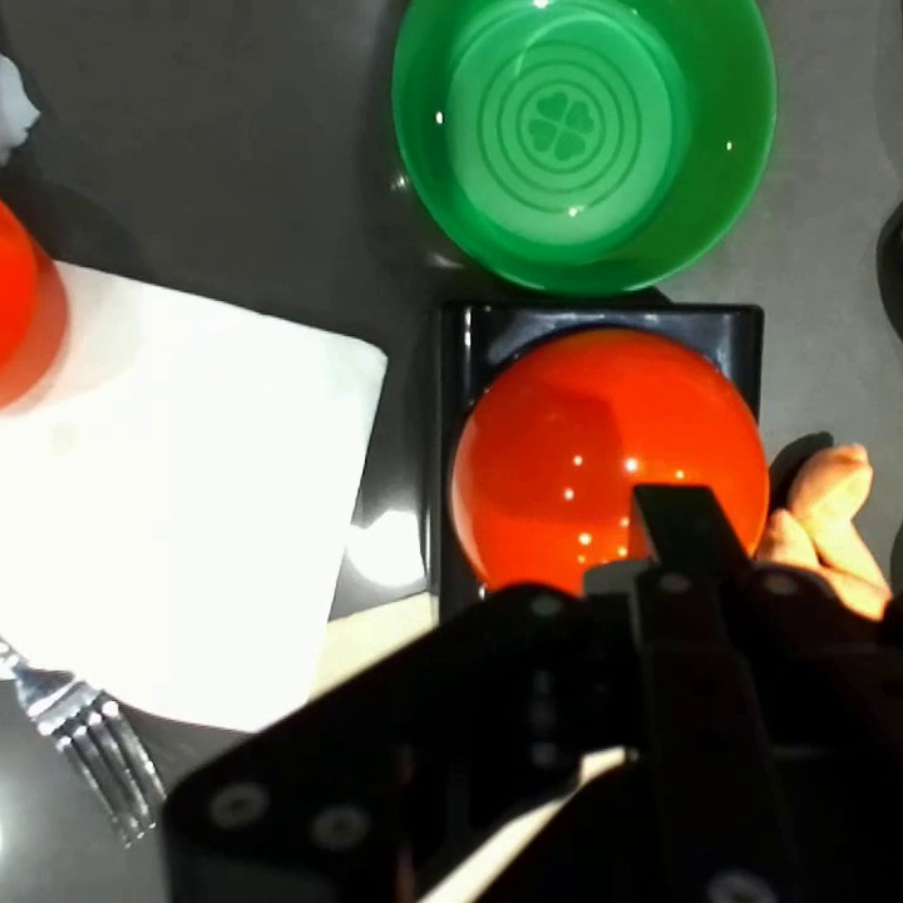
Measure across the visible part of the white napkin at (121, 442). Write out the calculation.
Physical span ≈ 14.1 cm
Edge pixels: (65, 666), (161, 288)
Span in pixels = √((161 - 65)² + (666 - 288)²) = 390 px
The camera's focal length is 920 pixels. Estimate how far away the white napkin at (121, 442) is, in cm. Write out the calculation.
Distance = focal length · physical span / span in pixels = 920 · 14.1 / 390 = 33.3 cm
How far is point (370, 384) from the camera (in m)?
0.332
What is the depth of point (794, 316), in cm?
35.1
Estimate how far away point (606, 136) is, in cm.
32.6
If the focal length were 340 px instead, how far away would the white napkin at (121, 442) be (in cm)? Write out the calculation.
Distance = focal length · physical span / span in pixels = 340 · 14.1 / 390 = 12.3 cm
